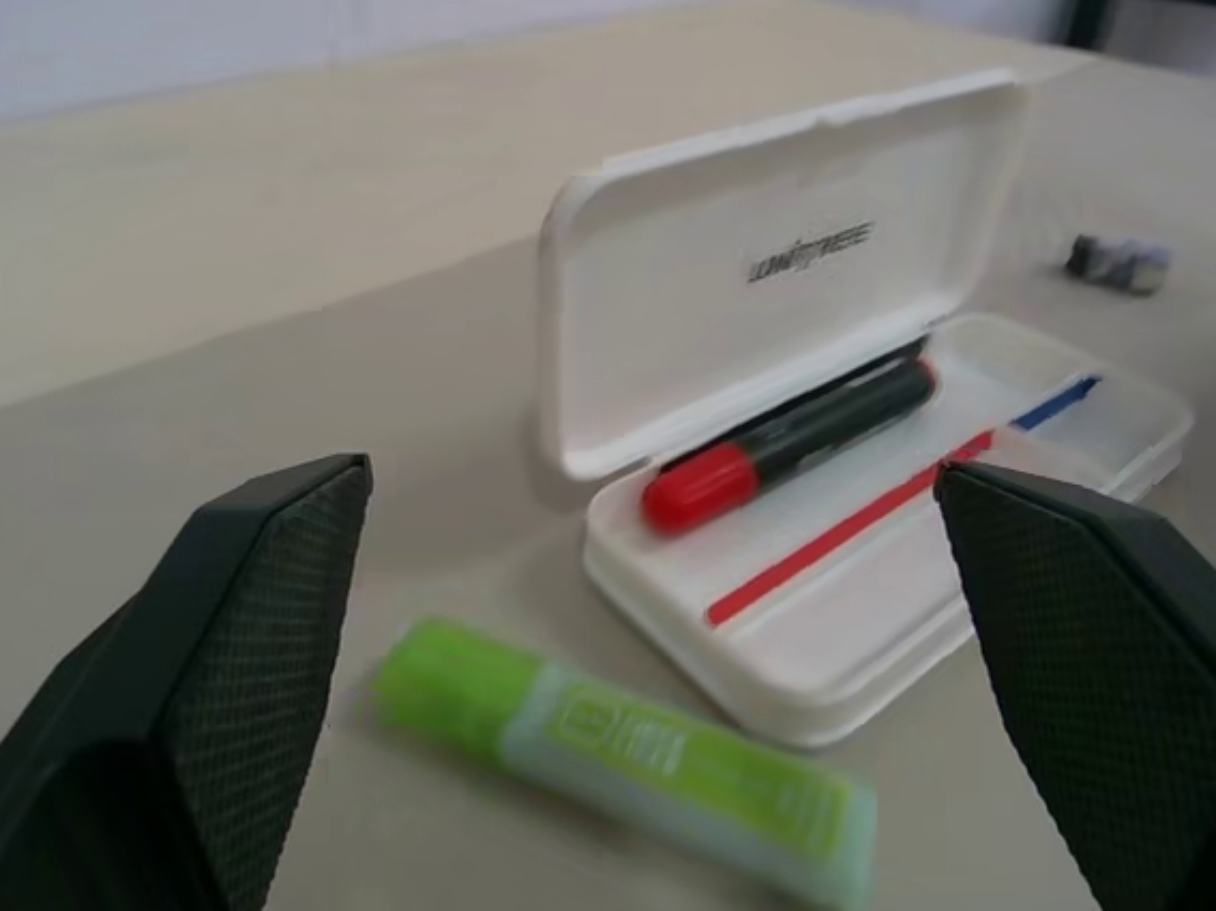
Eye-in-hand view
Would you mind estimating how wide the highlighter located at <625, 762> is? (Unit: inches) Leave out the unit.
0.9

Estimate how far from the lens the case located at <775, 288> is. (Unit: inches) Leave out the unit.
9.2

Estimate depth: the highlighter located at <625, 762>. (Unit: inches) Leave out the unit.
6.8

Give me a length estimate for the highlighter located at <625, 762>. (Unit: inches) Leave out the unit.
4.3

